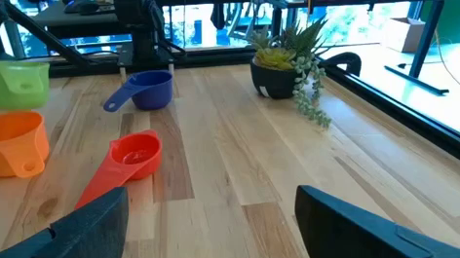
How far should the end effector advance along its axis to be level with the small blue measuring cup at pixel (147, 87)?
40.3 centimeters

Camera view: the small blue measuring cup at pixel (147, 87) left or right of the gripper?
left

